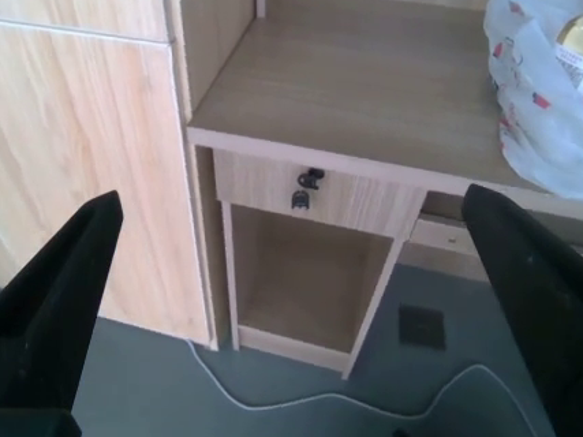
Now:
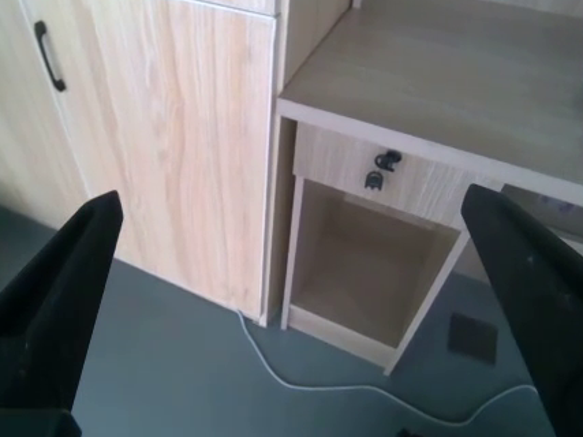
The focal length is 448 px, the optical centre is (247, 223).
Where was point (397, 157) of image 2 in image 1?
[320, 174]
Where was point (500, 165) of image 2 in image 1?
[421, 173]
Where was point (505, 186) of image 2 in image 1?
[429, 193]
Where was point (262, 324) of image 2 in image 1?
[214, 348]
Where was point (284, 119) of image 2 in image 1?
[199, 147]
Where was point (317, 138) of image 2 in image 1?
[236, 163]
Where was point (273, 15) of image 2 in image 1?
[167, 42]
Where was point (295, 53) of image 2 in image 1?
[200, 77]
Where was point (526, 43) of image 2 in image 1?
[431, 39]
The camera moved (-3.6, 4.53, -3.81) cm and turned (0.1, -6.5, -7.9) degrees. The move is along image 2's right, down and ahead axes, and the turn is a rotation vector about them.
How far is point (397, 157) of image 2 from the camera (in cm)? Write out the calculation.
In image 1: (320, 174)
Lens distortion: small
Corrected for the turn = (320, 174) rotated by (-0.1, 6.5, 7.9) degrees = (379, 188)
Parallax in y = 188 - 157 = 31 px
Pixels from centre = 188 - 223 = -35 px
Depth = (focal length * move down - pixels from centre * move ahead) / parallax = (448 * 4.53 - (-35) * (-3.81)) / 31 = (2029.44 - 133.35) / 31 = 1896.09 / 31 = 61.2 cm
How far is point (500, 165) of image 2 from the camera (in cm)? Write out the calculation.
In image 1: (421, 173)
Lens distortion: small
Corrected for the turn = (421, 173) rotated by (-0.1, 6.5, 7.9) degrees = (488, 200)
Parallax in y = 200 - 165 = 35 px
Pixels from centre = 200 - 223 = -23 px
Depth = (focal length * move down - pixels from centre * move ahead) / parallax = (448 * 4.53 - (-23) * (-3.81)) / 35 = (2029.44 - 87.63) / 35 = 1941.81 / 35 = 55.5 cm
